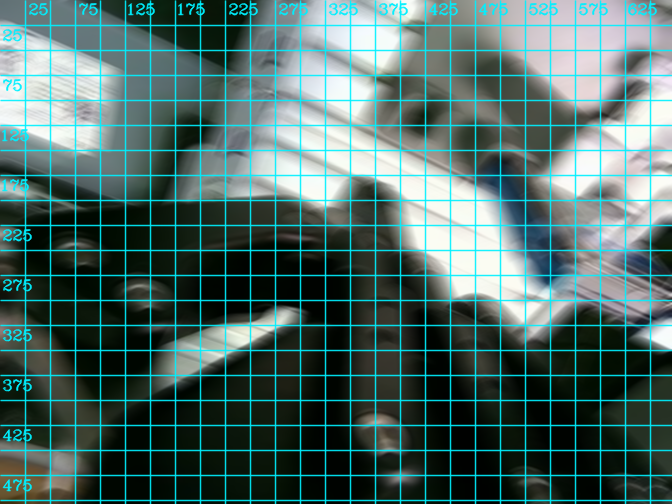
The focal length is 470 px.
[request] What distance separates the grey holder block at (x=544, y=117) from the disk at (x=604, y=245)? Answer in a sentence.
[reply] My estimate is 8.5 cm.
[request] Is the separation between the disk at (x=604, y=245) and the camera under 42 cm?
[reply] Yes
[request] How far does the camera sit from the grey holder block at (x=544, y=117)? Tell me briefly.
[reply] Approximately 23.3 cm.
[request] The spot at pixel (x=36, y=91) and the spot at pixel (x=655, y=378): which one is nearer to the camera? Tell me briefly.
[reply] The spot at pixel (x=36, y=91), I think.
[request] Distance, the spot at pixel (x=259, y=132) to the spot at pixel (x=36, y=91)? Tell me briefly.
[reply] About 9.1 cm.
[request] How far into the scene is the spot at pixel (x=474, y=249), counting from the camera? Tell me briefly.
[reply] Roughly 41.3 cm.
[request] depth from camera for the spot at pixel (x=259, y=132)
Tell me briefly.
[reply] 17.1 cm.
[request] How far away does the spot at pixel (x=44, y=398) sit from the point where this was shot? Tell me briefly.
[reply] 7.4 cm, roughly.
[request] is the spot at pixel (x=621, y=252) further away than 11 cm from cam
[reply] Yes
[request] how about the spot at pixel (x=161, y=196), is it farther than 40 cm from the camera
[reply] No
